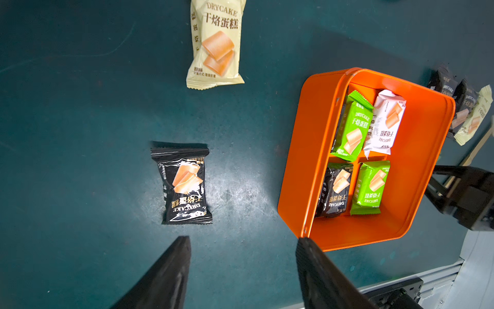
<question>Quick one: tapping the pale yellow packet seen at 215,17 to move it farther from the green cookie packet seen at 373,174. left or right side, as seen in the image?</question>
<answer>right</answer>
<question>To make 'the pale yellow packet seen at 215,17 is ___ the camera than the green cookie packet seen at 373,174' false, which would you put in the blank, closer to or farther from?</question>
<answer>farther from</answer>
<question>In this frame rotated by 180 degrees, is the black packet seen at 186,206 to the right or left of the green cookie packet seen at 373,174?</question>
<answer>right</answer>
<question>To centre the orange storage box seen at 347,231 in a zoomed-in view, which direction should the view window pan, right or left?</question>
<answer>right</answer>
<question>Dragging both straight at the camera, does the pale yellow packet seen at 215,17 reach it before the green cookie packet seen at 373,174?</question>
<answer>yes</answer>
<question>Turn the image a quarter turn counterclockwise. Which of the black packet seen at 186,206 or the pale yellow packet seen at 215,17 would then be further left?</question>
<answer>the pale yellow packet</answer>
